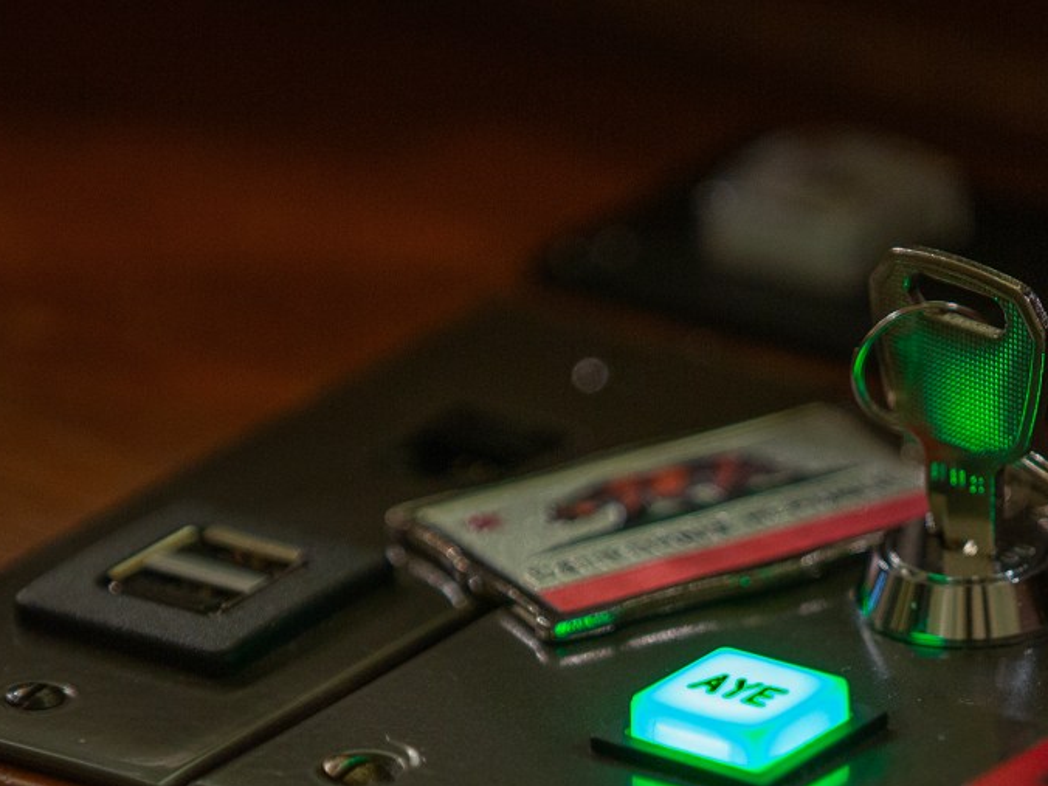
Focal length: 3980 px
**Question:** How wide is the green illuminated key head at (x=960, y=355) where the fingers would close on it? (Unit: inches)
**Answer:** ~1.0 inches

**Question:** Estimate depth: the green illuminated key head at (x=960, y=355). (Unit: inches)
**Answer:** ~17.0 inches

